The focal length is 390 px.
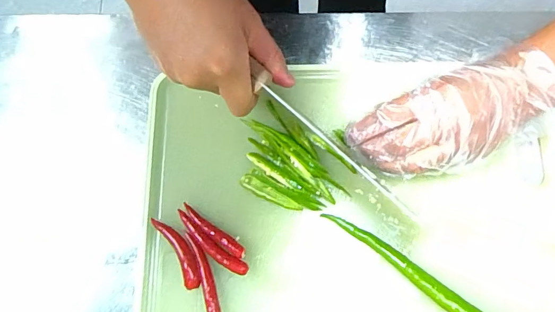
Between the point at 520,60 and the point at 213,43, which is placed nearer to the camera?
the point at 213,43

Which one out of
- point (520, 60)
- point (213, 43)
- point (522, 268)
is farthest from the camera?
point (522, 268)

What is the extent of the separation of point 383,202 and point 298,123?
0.330 feet

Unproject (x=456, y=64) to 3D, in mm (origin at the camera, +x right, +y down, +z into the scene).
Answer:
(166, -85, 367)

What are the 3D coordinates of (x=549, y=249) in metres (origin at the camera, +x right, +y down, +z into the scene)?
(0.230, 0.079, 0.334)

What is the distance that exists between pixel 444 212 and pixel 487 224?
0.122ft

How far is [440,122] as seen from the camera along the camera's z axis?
27.9 cm

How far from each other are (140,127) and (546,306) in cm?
99.1

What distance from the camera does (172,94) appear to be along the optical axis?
36.7 centimetres

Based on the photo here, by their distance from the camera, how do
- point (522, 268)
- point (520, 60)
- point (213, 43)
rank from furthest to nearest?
point (522, 268) > point (520, 60) > point (213, 43)

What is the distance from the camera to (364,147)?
1.025 feet

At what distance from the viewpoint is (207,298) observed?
1.050 ft

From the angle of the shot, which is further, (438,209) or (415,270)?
(438,209)

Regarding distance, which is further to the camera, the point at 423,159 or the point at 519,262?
the point at 519,262

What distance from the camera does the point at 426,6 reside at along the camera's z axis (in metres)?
1.399

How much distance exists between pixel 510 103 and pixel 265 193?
8.05 inches

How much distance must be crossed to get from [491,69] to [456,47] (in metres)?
0.080

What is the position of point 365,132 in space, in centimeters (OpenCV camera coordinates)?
(6.7, -1.8, 30.1)

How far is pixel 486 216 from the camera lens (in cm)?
36.0

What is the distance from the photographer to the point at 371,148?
30.5 cm

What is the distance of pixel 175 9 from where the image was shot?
26.1 cm

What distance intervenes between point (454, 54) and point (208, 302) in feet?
1.024

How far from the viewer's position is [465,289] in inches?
13.86
